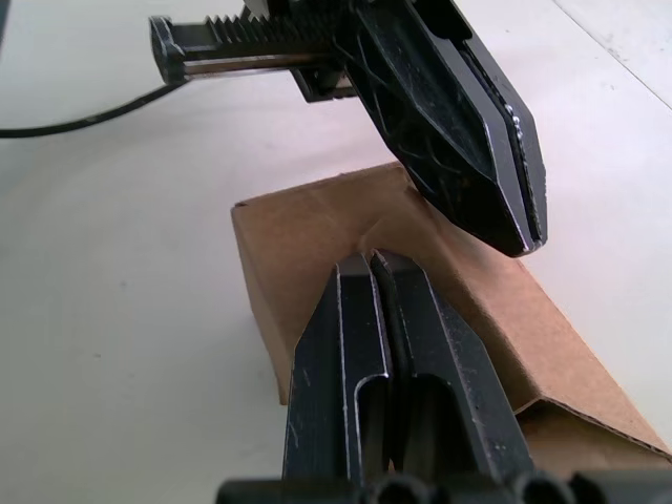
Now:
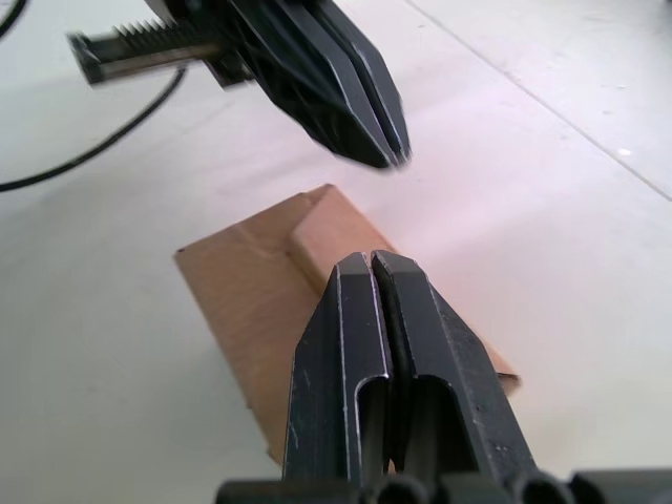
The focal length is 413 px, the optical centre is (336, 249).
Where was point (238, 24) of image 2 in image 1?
moved
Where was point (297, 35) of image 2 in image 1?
moved
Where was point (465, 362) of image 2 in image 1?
on the gripper
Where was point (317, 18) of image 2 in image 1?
moved
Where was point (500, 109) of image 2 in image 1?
[600, 92]
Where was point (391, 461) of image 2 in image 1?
on the gripper
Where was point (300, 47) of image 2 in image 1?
moved
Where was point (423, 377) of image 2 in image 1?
on the gripper
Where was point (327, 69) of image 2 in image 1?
moved
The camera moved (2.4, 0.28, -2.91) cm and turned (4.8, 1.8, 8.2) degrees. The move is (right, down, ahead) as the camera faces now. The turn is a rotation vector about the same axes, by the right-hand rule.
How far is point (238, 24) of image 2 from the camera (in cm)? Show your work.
In image 1: it moved, so can't triangulate
Estimated depth ≈ 12.3 cm
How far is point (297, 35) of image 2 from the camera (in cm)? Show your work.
In image 1: it moved, so can't triangulate
Estimated depth ≈ 11.1 cm
